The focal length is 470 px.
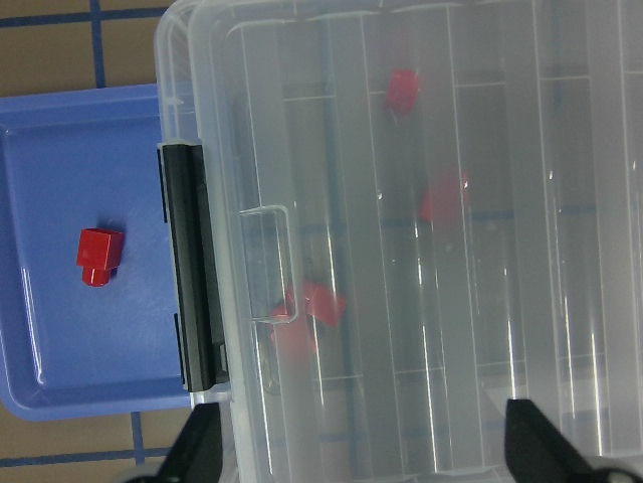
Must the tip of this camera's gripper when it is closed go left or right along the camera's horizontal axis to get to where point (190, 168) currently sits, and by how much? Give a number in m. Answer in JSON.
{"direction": "left", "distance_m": 0.106}

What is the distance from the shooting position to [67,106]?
18.38 inches

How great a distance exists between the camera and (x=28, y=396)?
497mm

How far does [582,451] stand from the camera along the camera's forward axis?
0.30 meters

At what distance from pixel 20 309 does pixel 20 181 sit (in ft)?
0.45

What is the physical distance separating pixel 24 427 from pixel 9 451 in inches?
1.34

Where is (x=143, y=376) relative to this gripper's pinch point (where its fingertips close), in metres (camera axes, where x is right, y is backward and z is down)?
(-0.212, -0.353, 0.089)

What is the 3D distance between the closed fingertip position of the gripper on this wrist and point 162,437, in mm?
438

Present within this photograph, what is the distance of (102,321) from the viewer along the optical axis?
509 millimetres

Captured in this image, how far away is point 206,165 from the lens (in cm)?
33.2

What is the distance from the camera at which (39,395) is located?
503 mm

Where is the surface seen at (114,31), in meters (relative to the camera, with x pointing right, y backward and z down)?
(-0.220, -0.488, -0.222)

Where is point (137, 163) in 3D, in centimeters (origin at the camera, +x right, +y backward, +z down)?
(-19.9, -49.6, -8.5)

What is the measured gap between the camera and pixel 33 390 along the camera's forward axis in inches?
19.83

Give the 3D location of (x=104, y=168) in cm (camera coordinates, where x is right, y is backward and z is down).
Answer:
(-23.3, -49.6, -8.0)

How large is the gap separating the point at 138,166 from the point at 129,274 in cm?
11.6

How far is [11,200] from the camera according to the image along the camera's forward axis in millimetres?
496

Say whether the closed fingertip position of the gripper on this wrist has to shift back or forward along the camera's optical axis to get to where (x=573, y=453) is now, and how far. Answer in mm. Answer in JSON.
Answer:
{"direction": "back", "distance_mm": 49}

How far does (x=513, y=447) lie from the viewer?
0.457 ft

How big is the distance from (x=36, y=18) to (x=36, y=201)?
191 millimetres

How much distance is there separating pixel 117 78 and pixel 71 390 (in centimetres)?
34.0

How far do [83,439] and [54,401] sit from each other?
0.186ft
